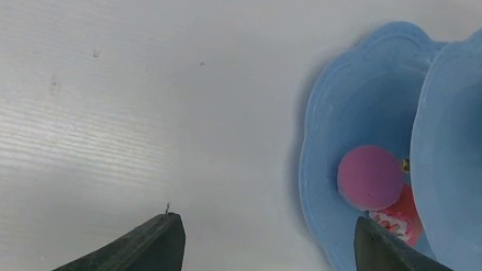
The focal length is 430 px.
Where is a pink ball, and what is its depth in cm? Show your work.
Location: (370, 174)
Edge pixels: (370, 145), (370, 210)
Size in the image = 210 - 145 = 65 px
True size ~ 5.5 cm
Depth = focal length * true size / size in the image = 430 * 5.5 / 65 = 36.4 cm
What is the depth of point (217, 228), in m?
0.338
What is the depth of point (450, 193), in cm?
30.7
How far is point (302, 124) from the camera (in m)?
0.369
